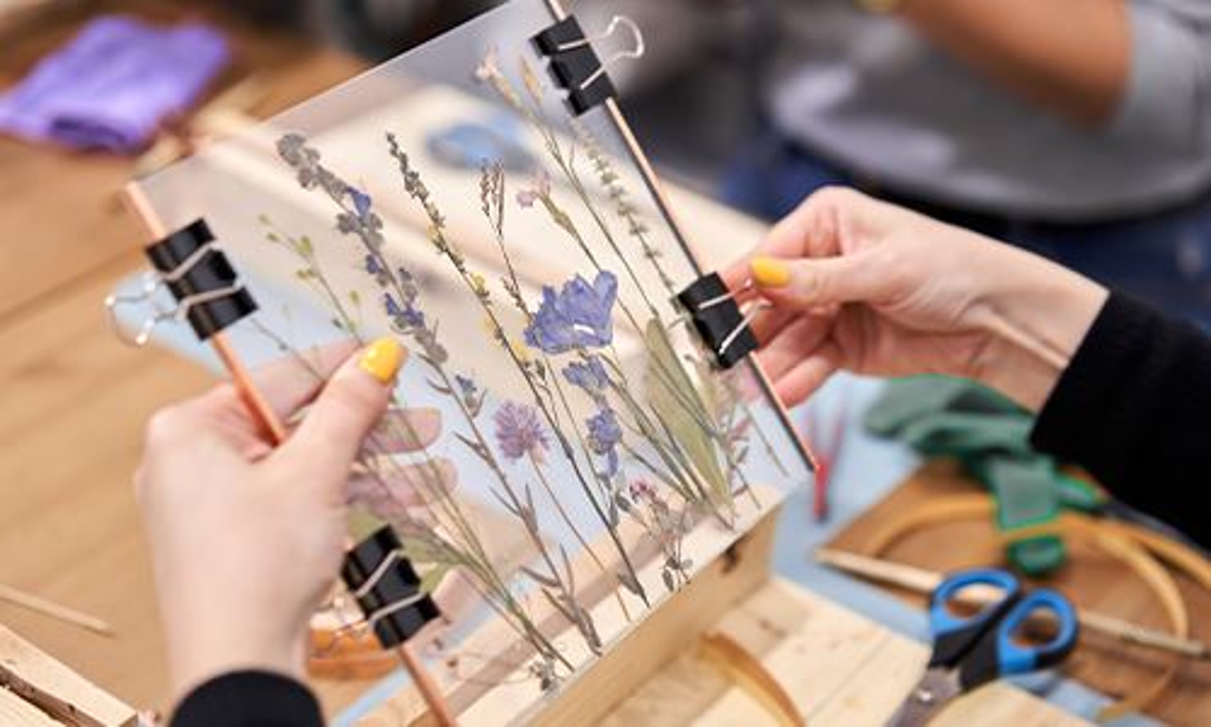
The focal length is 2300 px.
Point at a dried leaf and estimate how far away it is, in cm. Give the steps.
Pixel: (681, 410)
Edge pixels: (647, 325), (720, 502)
Size in the image = sqrt((720 - 647)^2 + (502 - 325)^2) = 191 px
True size ≈ 8.7 cm
Depth = focal length * true size / size in the image = 2300 * 8.7 / 191 = 104.8 cm
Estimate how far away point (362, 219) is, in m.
0.99
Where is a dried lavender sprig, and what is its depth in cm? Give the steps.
Pixel: (410, 328)
Edge pixels: (299, 134), (570, 667)
Size in the image = sqrt((570 - 299)^2 + (667 - 134)^2) = 598 px
True size ≈ 25.7 cm
Depth = focal length * true size / size in the image = 2300 * 25.7 / 598 = 98.8 cm
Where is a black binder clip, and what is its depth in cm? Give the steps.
Pixel: (187, 287)
Edge pixels: (107, 308), (236, 275)
Size in the image = sqrt((236 - 107)^2 + (308 - 275)^2) = 133 px
True size ≈ 5.4 cm
Depth = focal length * true size / size in the image = 2300 * 5.4 / 133 = 93.4 cm
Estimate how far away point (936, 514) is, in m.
1.21
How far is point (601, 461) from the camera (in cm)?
101.5
